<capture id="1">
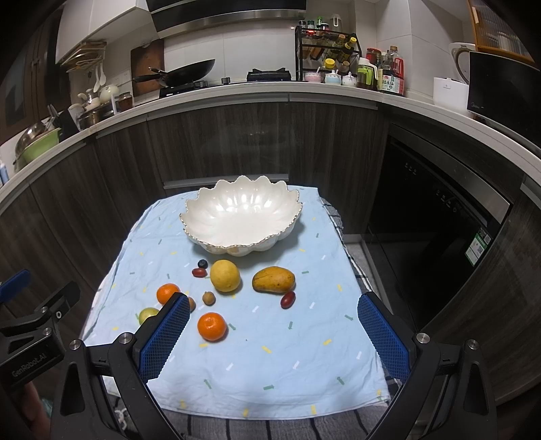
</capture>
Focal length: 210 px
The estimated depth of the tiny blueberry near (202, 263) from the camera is 41.2 cm.
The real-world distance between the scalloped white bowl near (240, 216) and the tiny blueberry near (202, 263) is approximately 17.9 cm.
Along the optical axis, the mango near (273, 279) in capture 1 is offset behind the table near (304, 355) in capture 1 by 8.2 cm.
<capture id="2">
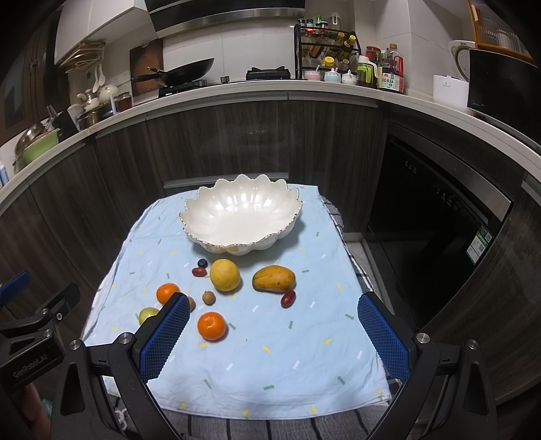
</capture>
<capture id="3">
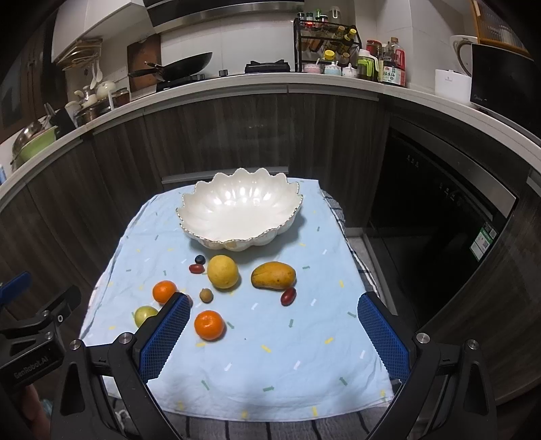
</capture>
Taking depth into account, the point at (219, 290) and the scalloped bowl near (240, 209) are 23.8 cm apart.
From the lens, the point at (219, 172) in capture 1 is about 84.6 cm away.
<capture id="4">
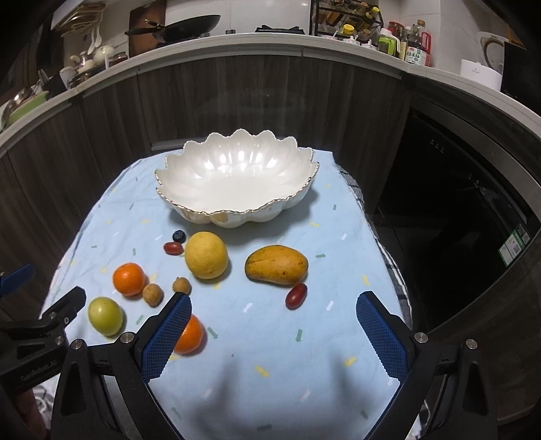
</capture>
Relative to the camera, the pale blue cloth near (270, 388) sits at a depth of 16.4 cm.
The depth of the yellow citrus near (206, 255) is 22.5 cm.
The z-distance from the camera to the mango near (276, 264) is 23.6 cm.
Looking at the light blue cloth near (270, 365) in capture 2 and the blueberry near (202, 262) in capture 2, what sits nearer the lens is the light blue cloth.
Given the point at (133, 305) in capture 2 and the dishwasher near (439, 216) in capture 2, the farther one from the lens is the dishwasher near (439, 216) in capture 2.
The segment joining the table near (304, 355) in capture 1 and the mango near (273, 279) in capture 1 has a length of 13.9 cm.
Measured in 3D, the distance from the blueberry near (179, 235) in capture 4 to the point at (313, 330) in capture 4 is 22.6 cm.
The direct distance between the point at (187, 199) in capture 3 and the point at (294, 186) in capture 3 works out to 26.1 cm.
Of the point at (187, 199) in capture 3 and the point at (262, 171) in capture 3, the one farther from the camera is the point at (262, 171) in capture 3.
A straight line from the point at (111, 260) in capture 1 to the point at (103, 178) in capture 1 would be 45.4 cm long.
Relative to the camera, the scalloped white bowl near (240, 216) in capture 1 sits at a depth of 54.3 cm.
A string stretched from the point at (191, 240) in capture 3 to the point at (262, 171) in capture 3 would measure 25.7 cm.
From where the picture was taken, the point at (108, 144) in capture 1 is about 70.1 cm away.
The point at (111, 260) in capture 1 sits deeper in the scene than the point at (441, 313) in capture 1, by 49.2 cm.
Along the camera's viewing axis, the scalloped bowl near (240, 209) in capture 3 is 52.4 cm out.
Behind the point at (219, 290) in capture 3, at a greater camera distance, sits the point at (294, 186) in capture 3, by 13.8 cm.
